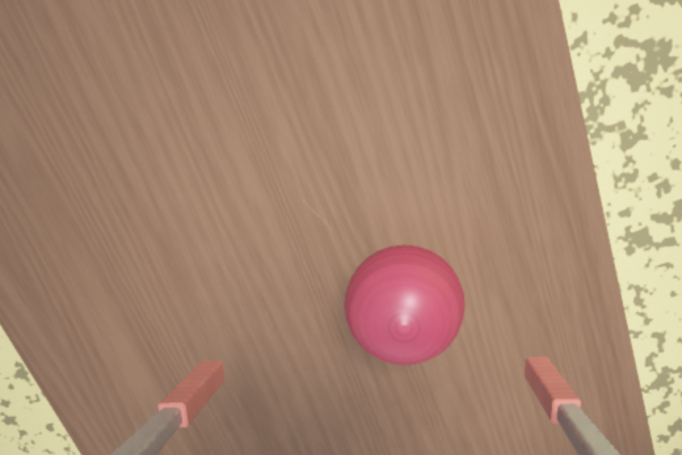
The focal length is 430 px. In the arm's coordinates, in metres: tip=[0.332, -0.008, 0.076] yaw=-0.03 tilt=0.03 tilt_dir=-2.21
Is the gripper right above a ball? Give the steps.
Ball: at (404, 304)
Going straight down, the gripper lands at: (378, 333)
Gap right in the image ≈ 0.011 m
Gap up in the image ≈ 0.013 m
Image right, in the arm's axes = (cos(yaw), sin(yaw)) = (cos(-0.03), sin(-0.03)) = (1.000, -0.030)
Image up, in the arm's axes = (-sin(yaw), cos(yaw)) = (0.030, 1.000)
Move = gap right · image right + gap up · image up = 0.011 · (1.000, -0.030) + 0.013 · (0.030, 1.000) = (0.011, 0.013) m
New position = tip + move = (0.332, -0.008) + (0.011, 0.013) = (0.343, 0.005) m
Distance to move = √(0.011² + 0.013²) = 0.017 m
Lined up (within 0.02 m)? 0.017 < 0.02, so yes
